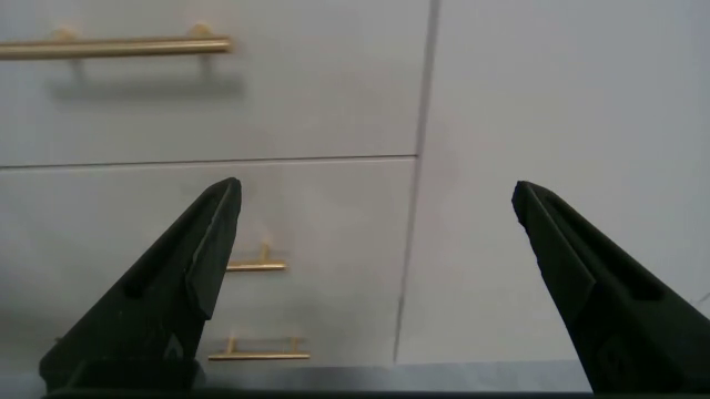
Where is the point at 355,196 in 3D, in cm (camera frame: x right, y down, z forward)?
(0.2, 0.0, 37.2)

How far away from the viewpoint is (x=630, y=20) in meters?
0.252

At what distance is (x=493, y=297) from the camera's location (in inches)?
20.93

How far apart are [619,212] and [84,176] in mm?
554

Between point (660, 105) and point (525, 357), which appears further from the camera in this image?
point (525, 357)

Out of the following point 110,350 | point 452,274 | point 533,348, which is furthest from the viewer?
point 533,348

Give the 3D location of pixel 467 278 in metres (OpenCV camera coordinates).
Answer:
(0.154, 0.111, 0.490)

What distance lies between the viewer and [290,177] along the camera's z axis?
35.1cm

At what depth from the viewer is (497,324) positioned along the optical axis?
1.970 ft

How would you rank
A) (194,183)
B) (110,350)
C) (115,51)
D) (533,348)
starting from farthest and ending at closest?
(533,348) > (194,183) > (115,51) > (110,350)

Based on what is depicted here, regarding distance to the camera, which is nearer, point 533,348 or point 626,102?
point 626,102

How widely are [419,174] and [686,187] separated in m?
0.282

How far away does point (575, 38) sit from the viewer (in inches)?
10.33

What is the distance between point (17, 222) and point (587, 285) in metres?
0.513

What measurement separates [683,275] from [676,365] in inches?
22.62

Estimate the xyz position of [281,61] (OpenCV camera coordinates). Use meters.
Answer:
(-0.055, -0.101, 0.271)

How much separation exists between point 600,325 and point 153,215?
40.4 centimetres

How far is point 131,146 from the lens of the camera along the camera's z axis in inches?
12.58

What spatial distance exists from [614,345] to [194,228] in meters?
0.104

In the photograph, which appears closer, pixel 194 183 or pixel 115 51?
pixel 115 51

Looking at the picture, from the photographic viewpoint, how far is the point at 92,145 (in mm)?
317

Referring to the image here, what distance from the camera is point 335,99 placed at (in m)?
0.295

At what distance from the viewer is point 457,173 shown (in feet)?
1.159
